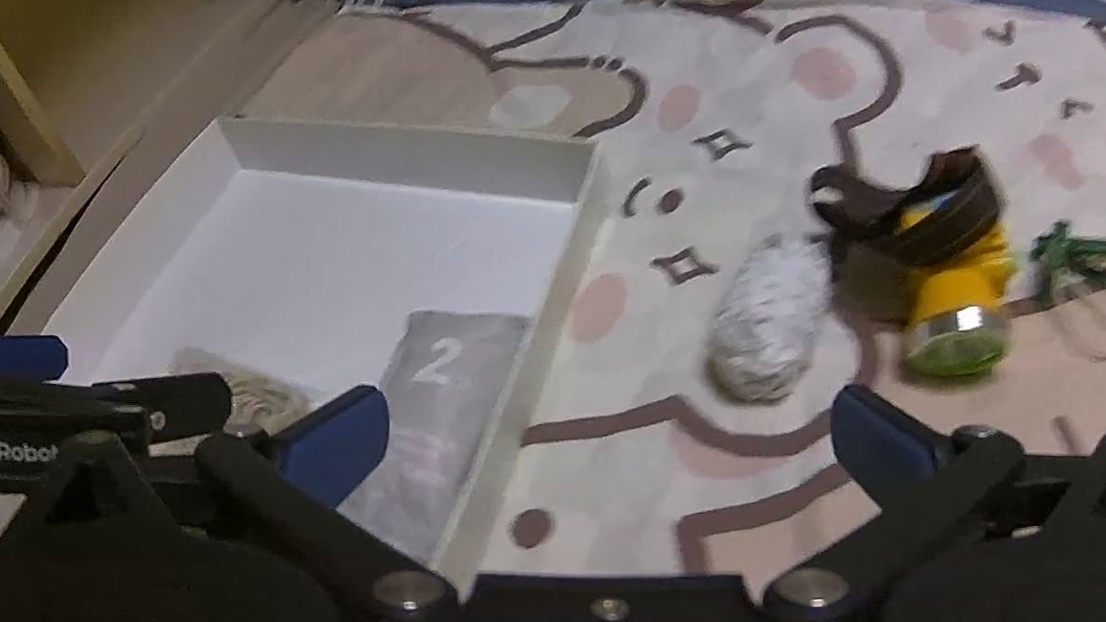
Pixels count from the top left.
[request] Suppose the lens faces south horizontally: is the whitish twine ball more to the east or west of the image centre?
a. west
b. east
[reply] a. west
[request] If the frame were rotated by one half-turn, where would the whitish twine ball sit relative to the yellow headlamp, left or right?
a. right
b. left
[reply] a. right
